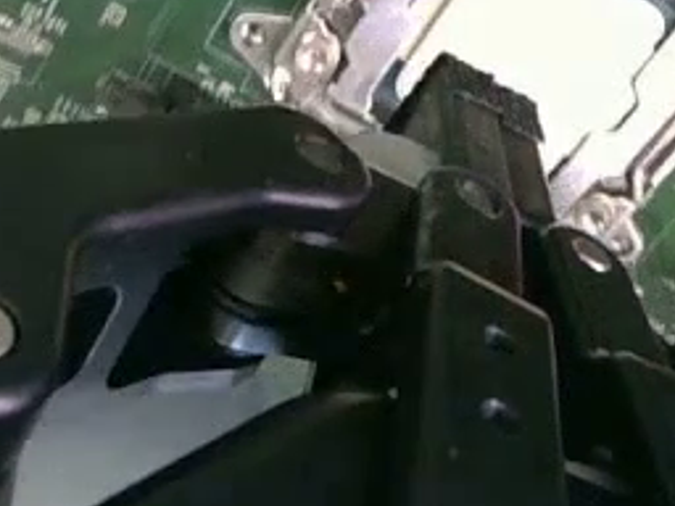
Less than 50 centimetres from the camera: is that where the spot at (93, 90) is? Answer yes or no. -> yes
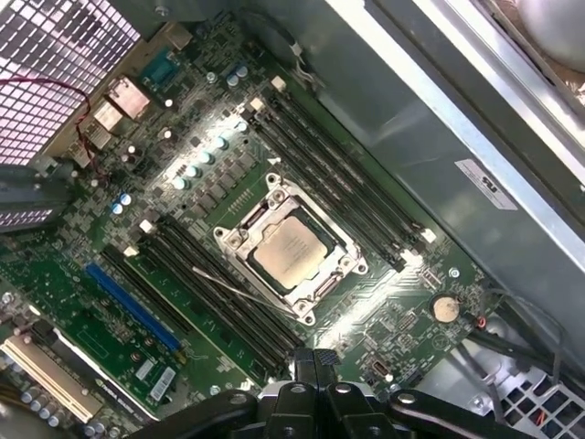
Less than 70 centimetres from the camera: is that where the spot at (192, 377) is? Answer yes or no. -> yes
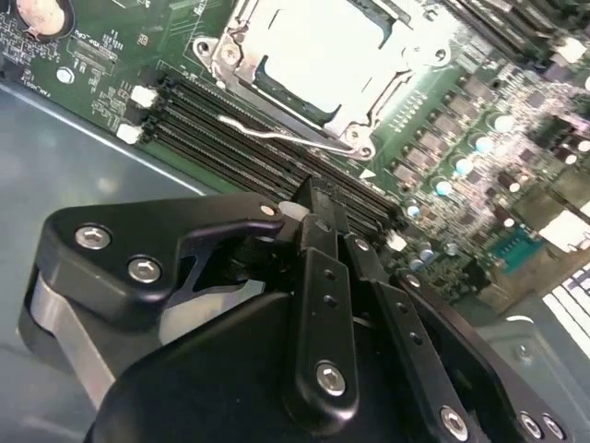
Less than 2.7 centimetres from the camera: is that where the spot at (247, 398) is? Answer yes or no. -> no
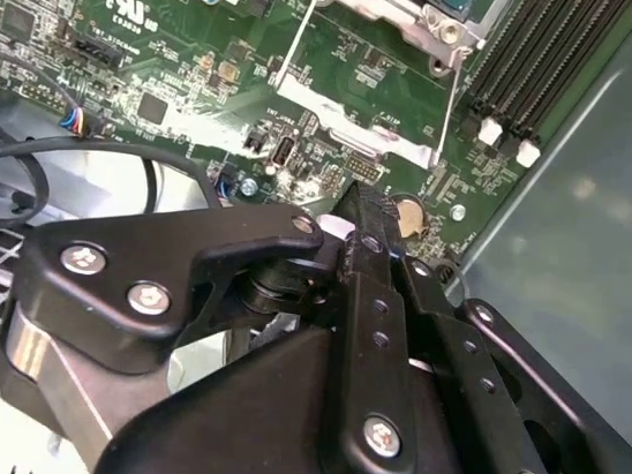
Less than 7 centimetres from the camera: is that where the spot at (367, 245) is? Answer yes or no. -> no
